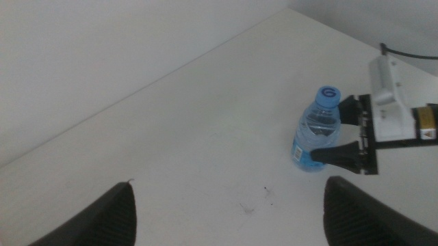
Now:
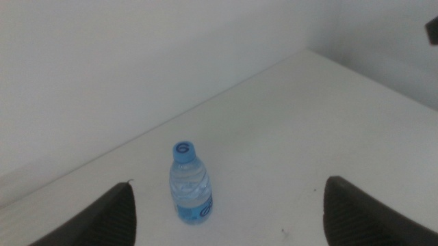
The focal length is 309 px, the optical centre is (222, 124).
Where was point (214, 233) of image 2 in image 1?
[198, 194]
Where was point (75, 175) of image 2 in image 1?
[53, 145]
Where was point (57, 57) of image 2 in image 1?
[20, 18]
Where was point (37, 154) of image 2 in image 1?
[10, 124]
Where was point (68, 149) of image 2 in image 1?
[43, 118]
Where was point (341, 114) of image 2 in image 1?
[322, 73]
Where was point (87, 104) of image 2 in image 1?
[58, 70]
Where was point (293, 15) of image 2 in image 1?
out of view
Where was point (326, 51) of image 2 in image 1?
[308, 9]
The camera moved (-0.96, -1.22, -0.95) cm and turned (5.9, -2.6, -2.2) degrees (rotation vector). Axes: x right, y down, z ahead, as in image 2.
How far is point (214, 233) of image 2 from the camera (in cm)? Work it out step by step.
Match in image 1: (198, 194)
Lens distortion: small
Corrected for the turn = (198, 194) rotated by (-5.9, 2.6, 2.2) degrees = (208, 227)
Disparity in x = 208 - 214 = -6 px, too small to triangulate
Depth by eye: about 52.1 cm
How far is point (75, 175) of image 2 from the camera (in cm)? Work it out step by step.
Match in image 1: (53, 145)
Lens distortion: small
Corrected for the turn = (53, 145) rotated by (-5.9, 2.6, 2.2) degrees = (68, 170)
Disparity in x = 68 - 75 = -7 px, too small to triangulate
Depth by eye: about 63.4 cm
